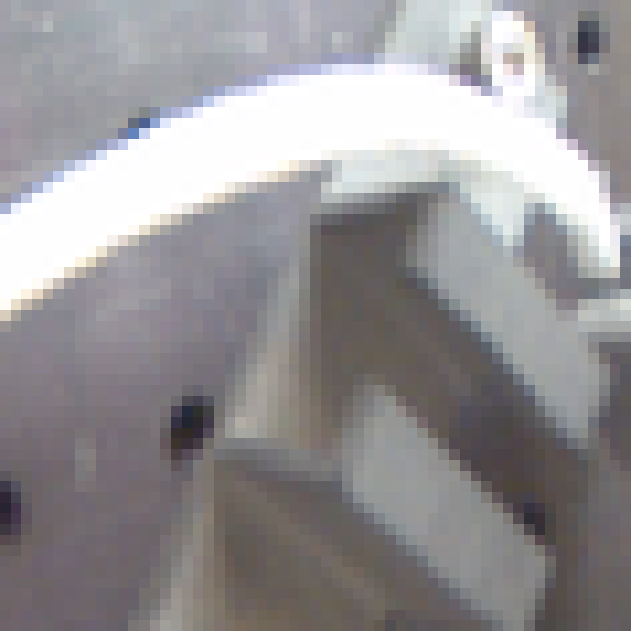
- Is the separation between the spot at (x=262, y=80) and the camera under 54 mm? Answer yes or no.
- no
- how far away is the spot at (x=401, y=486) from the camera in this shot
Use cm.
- about 11.2 cm
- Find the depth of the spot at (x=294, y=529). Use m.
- about 0.129 m
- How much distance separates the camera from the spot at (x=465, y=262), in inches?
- about 4.8 in
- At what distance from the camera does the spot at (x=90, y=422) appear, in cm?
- about 11.9 cm
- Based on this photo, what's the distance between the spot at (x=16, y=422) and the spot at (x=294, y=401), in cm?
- about 3.3 cm
